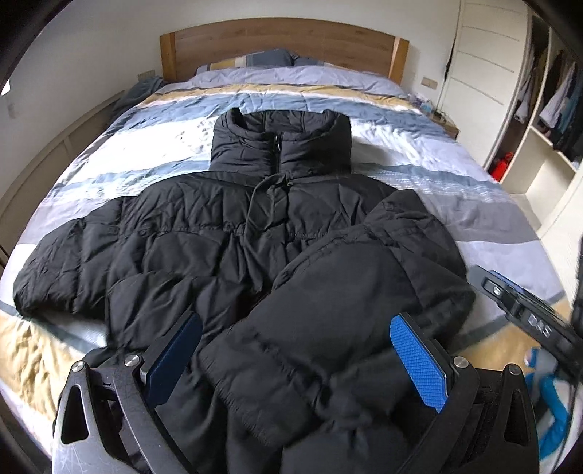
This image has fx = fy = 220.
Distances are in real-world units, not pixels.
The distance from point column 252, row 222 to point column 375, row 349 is twenty-three centimetres.
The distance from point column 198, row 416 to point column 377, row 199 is thirty-six centimetres.
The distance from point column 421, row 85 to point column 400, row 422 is two hundred twenty centimetres.
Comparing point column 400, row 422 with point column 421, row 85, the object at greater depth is point column 421, row 85.
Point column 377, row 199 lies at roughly thirty-four centimetres from the camera.
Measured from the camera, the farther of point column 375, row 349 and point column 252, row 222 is point column 252, row 222.
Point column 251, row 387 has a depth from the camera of sixteen centimetres.
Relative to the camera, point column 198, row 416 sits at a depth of thirteen centimetres.
